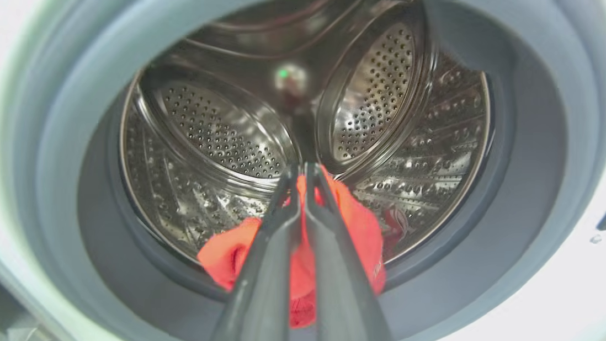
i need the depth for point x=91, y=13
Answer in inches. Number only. 3.7
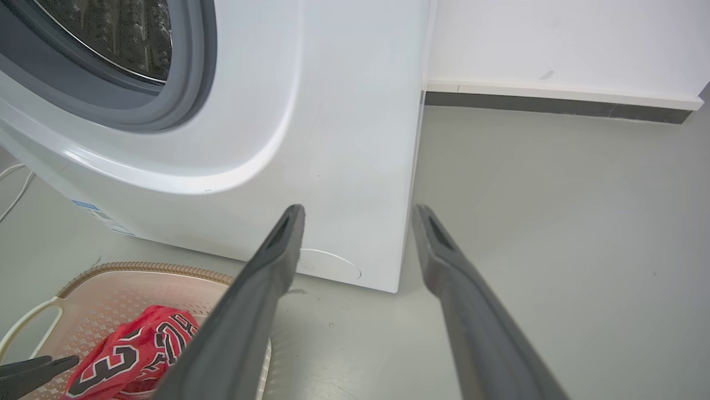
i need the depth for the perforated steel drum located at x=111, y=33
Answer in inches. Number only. 13.8
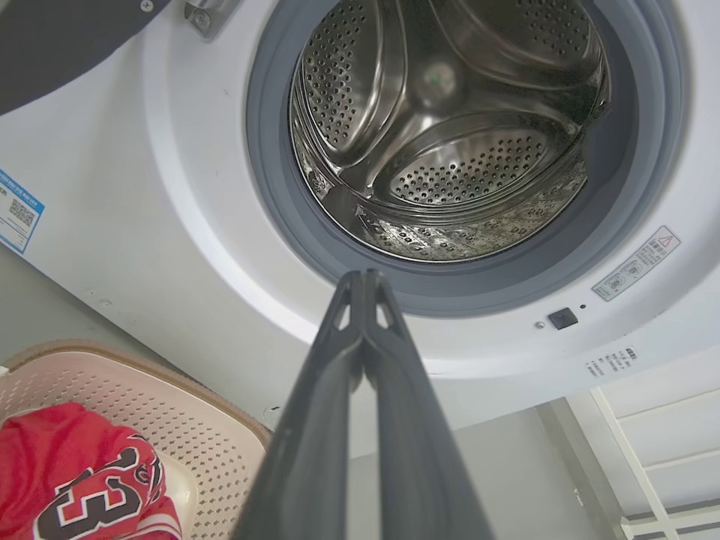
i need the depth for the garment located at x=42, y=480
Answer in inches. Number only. 12.7
